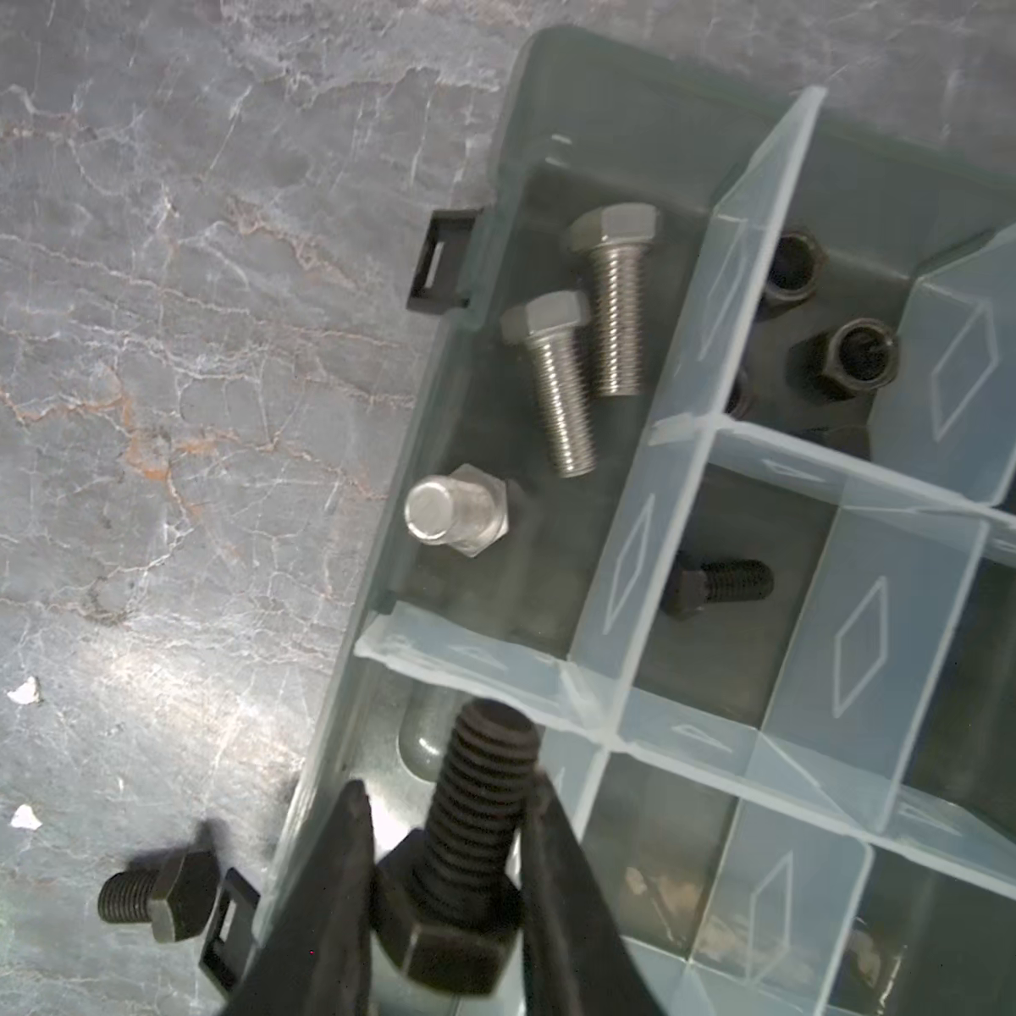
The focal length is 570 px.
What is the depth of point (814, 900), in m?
0.14
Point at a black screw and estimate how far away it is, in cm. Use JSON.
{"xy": [725, 580], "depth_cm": 16.8}
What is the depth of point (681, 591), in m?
0.17
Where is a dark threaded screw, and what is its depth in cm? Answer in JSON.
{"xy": [477, 806], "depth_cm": 8.3}
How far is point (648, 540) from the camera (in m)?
0.14
